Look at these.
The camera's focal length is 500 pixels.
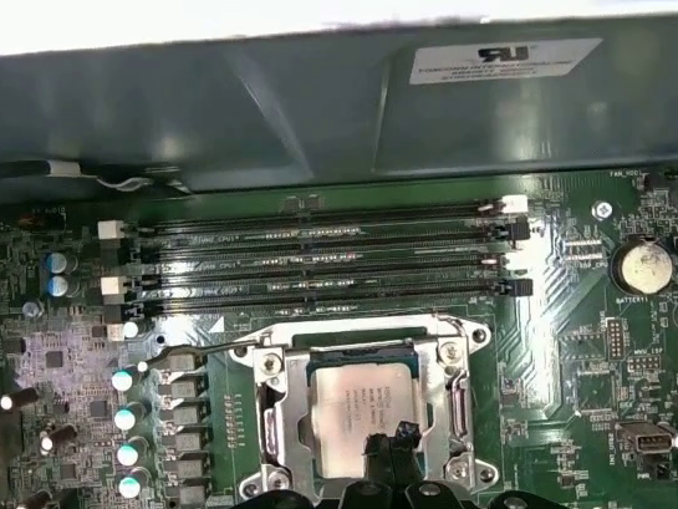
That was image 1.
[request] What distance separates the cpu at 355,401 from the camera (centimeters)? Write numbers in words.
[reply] Nineteen centimetres.
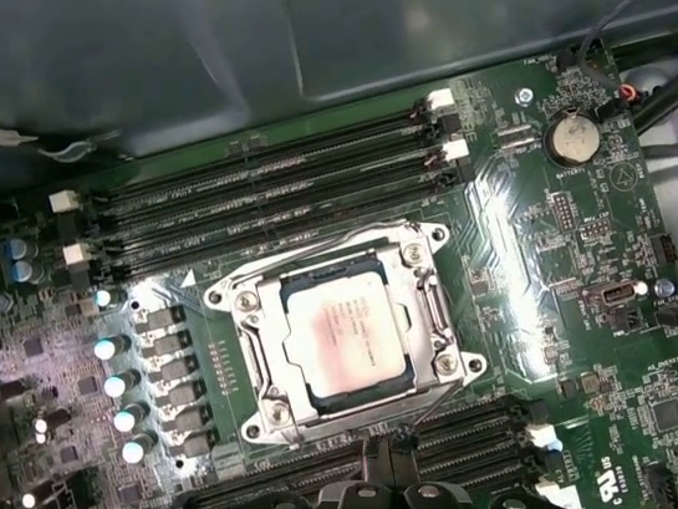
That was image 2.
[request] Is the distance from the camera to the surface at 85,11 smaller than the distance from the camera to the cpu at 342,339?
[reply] Yes.
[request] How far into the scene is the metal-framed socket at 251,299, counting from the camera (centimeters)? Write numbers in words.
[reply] Twenty centimetres.
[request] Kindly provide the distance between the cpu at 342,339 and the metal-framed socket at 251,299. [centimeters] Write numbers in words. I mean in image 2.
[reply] Four centimetres.
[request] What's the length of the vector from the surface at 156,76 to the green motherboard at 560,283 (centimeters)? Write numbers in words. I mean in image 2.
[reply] Seventeen centimetres.
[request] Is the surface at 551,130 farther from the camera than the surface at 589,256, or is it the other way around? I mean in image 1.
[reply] The surface at 589,256.
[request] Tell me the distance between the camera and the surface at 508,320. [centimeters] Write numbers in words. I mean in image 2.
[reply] Twenty centimetres.
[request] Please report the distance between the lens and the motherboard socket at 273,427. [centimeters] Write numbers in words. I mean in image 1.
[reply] Eighteen centimetres.
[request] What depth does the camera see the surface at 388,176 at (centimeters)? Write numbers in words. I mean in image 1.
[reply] Nineteen centimetres.
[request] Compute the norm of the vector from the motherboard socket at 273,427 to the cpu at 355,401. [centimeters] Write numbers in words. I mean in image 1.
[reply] Three centimetres.
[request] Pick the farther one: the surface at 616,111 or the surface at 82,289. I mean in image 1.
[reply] The surface at 82,289.
